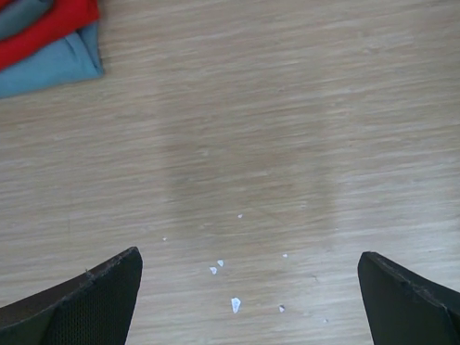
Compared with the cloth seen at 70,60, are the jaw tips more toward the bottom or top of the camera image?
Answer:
The jaw tips are nearer the bottom of the camera image than the cloth seen at 70,60.
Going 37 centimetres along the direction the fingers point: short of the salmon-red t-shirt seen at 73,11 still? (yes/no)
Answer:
No.
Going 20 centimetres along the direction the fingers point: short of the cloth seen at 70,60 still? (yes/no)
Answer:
Yes.
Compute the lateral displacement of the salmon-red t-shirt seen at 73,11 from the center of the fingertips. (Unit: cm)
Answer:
With respect to the gripper tips, the lateral displacement of the salmon-red t-shirt seen at 73,11 is 15.9 centimetres left.
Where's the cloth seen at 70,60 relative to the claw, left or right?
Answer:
To center on the cloth seen at 70,60, the arm must translate left.
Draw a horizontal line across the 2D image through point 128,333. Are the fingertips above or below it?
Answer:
In the 2D image, the fingertips are above point 128,333.
